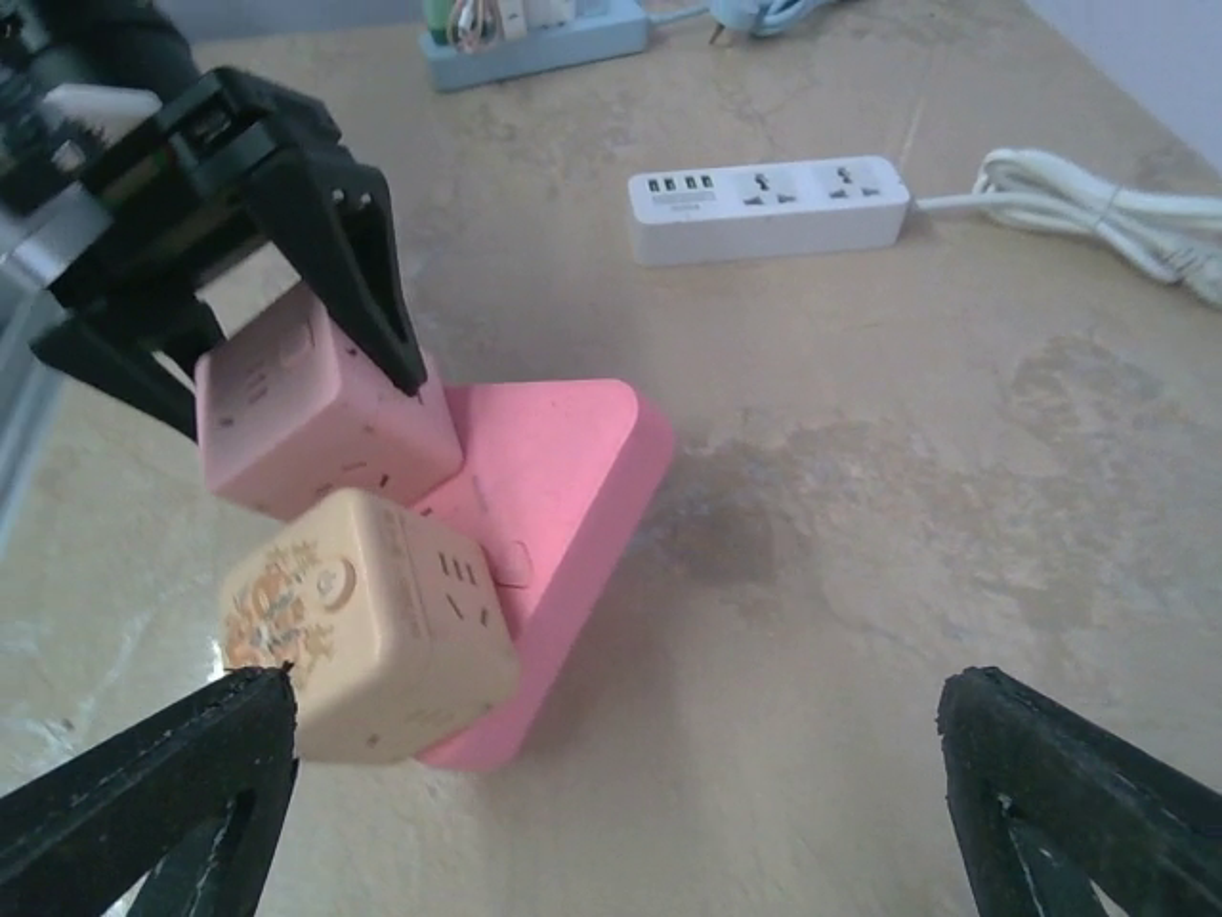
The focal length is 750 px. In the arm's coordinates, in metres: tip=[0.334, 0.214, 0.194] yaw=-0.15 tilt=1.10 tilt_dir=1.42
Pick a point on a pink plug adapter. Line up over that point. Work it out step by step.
Pink plug adapter: pixel (566, 459)
Going straight down, the gripper lands at: (611, 894)
Error right in the image ~ -0.016 m
Error up in the image ~ 0.111 m
Image right, in the arm's axes = (cos(yaw), sin(yaw)) = (cos(-0.15), sin(-0.15)) = (0.989, -0.149)
Image up, in the arm's axes = (-sin(yaw), cos(yaw)) = (0.149, 0.989)
Move = error right * image right + error up * image up = -0.016 * (0.989, -0.149) + 0.111 * (0.149, 0.989) = (0.001, 0.112) m
Target = tip + move = (0.334, 0.214) + (0.001, 0.112) = (0.335, 0.326) m
Length of the move = sqrt(0.001**2 + 0.112**2) = 0.112 m
Lined up before moving (within 0.02 m)? 0.112 >= 0.02, so no
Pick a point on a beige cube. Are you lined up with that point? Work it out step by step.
Beige cube: pixel (371, 597)
Going straight down, the gripper lands at: (611, 894)
Error right in the image ~ -0.059 m
Error up in the image ~ 0.049 m
Image right, in the arm's axes = (cos(yaw), sin(yaw)) = (cos(-0.15), sin(-0.15)) = (0.989, -0.149)
Image up, in the arm's axes = (-sin(yaw), cos(yaw)) = (0.149, 0.989)
Move = error right * image right + error up * image up = -0.059 * (0.989, -0.149) + 0.049 * (0.149, 0.989) = (-0.051, 0.057) m
Target = tip + move = (0.334, 0.214) + (-0.051, 0.057) = (0.283, 0.271) m
Length of the move = sqrt((-0.051)**2 + 0.057**2) = 0.076 m
Lined up (within 0.02 m)? 0.076 >= 0.02, so no
